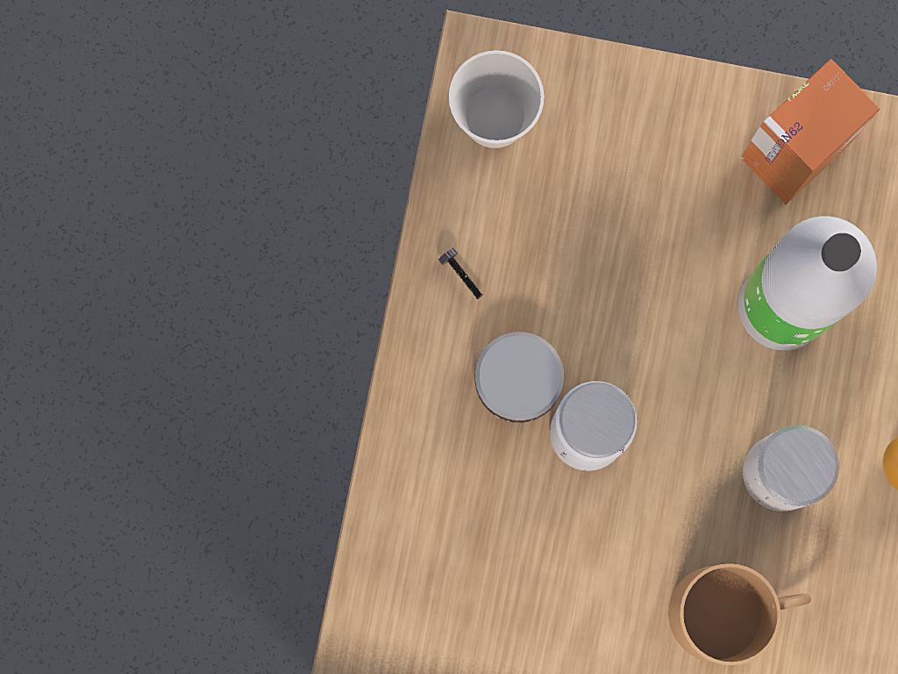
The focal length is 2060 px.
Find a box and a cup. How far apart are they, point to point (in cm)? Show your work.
Box: pixel (808, 131), depth ≈ 186.7 cm
Cup: pixel (496, 97), depth ≈ 202.7 cm
Gap across the image ≈ 28.4 cm
Depth gap = 202.7 - 186.7 = 16.0 cm
Total distance = √(gap across the image² + depth gap²) = √(28.4² + 16.0²) = 32.6 cm
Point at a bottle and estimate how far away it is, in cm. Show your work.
Pixel: (808, 283)
Opposite edges: (773, 250), (840, 318)
Apparent size = √((840 - 773)² + (318 - 250)²) = 95 px
Actual size ≈ 8.2 cm
Depth = focal length · actual size / apparent size = 2060 · 8.2 / 95 = 177.8 cm
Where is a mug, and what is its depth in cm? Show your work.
Pixel: (727, 613)
Opposite edges: (673, 591), (775, 636)
Apparent size = √((775 - 673)² + (636 - 591)²) = 111 px
Actual size ≈ 10.2 cm
Depth = focal length · actual size / apparent size = 2060 · 10.2 / 111 = 189.3 cm
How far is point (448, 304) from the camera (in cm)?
200.4
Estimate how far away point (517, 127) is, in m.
2.023
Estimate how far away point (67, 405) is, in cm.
287.7
